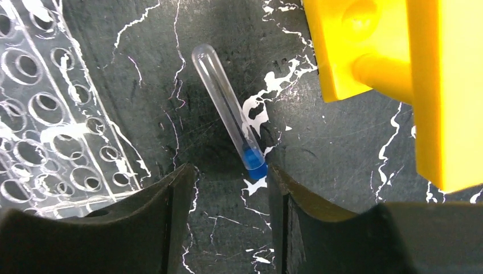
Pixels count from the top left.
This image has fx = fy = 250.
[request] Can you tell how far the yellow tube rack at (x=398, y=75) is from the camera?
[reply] 0.091 m
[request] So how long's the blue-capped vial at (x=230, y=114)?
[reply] 0.089 m
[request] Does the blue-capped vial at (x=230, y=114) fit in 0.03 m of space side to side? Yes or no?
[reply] Yes
